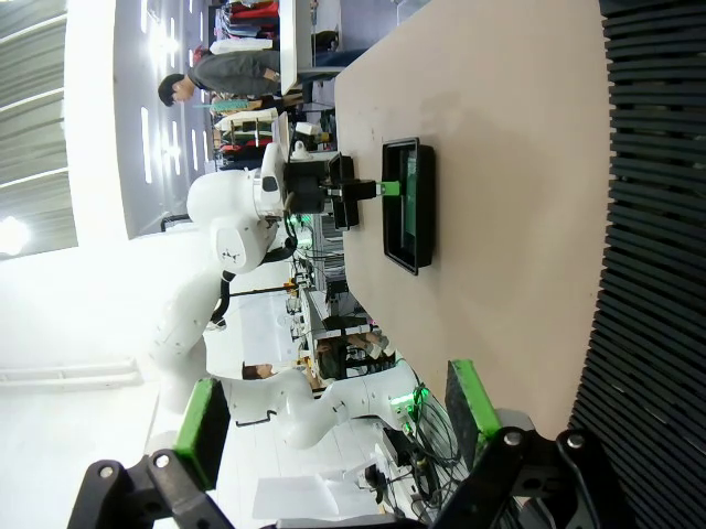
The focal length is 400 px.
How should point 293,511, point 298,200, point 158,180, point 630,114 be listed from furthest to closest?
point 158,180, point 293,511, point 298,200, point 630,114

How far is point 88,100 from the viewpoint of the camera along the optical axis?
10.701 ft

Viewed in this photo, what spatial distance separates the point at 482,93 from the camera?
1.267ft

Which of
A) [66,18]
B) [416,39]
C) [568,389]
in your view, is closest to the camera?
[568,389]

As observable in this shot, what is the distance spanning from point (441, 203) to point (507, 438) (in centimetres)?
45.9

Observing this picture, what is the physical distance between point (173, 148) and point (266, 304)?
4292 millimetres

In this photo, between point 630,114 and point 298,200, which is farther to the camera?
point 298,200

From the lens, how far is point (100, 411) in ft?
12.12

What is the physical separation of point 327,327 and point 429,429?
6.352 feet

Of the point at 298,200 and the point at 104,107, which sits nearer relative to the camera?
the point at 298,200

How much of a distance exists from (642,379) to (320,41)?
438.8 cm

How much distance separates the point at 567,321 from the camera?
1.027ft

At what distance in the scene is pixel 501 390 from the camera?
42.7cm

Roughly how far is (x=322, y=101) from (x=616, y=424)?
4.89 meters

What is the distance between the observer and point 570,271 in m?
0.30

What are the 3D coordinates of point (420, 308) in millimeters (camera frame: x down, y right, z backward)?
(57, 108, -641)

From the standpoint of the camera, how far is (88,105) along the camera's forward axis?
10.750ft

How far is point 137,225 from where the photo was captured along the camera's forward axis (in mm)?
4152

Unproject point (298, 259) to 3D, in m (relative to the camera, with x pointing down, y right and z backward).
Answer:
(-0.096, -0.410, -2.910)

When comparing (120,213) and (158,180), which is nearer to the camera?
(120,213)

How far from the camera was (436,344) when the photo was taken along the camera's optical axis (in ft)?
1.95

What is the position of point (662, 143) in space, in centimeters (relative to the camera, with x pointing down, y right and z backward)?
(-7.6, 18.2, -17.8)

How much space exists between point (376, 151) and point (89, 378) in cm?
473.9
